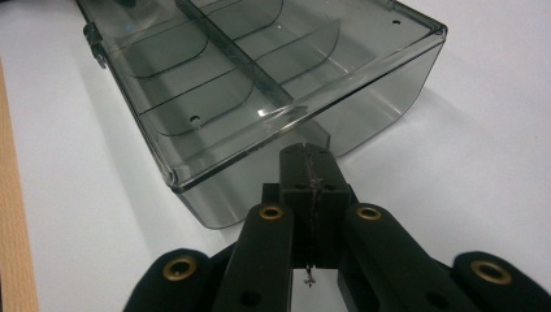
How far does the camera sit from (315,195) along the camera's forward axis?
7.4 cm

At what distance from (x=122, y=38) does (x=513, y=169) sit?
0.252m

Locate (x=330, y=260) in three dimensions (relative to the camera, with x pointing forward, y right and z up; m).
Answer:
(0.077, 0.015, -0.029)

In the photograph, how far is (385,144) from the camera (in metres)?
0.143

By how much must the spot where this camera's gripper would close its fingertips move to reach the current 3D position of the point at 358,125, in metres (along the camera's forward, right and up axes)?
(0.013, 0.028, 0.020)

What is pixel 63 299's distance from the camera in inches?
4.40

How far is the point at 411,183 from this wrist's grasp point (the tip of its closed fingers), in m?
0.057

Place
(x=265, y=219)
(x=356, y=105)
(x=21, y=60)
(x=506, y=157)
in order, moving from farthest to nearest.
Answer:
(x=21, y=60)
(x=506, y=157)
(x=356, y=105)
(x=265, y=219)

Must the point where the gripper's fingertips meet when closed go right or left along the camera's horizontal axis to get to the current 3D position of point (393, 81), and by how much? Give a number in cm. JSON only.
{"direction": "right", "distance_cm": 3.9}

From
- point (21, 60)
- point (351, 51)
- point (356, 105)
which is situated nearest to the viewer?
point (356, 105)

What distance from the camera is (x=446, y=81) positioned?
166mm

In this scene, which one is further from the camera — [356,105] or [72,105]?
[72,105]

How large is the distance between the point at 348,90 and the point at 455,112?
3.40 inches

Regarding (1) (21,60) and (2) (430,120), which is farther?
(1) (21,60)

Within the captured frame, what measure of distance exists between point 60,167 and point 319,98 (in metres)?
0.142

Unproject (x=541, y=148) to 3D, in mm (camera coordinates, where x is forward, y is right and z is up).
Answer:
(135, 128, 3)

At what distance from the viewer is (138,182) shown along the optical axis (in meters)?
0.141

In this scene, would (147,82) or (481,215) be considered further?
(147,82)

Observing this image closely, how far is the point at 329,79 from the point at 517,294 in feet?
0.458

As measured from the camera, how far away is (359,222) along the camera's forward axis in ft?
0.222

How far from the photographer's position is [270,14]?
0.688 feet

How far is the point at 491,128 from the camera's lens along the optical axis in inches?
5.69

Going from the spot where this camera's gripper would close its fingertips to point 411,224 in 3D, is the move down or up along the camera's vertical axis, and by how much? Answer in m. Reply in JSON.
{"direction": "down", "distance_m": 0.022}

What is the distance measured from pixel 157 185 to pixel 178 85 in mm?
69

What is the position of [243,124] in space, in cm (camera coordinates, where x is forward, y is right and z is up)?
(15.2, -1.7, 1.7)

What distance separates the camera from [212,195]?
0.095 m

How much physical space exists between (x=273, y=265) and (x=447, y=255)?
0.297 ft
